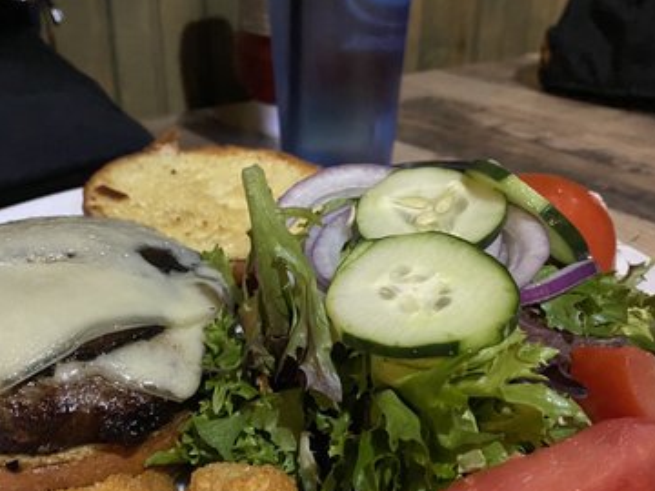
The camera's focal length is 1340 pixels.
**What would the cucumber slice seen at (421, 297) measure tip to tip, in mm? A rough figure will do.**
Somewhere around 48 millimetres.

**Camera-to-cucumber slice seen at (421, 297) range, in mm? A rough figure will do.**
337 millimetres from the camera.

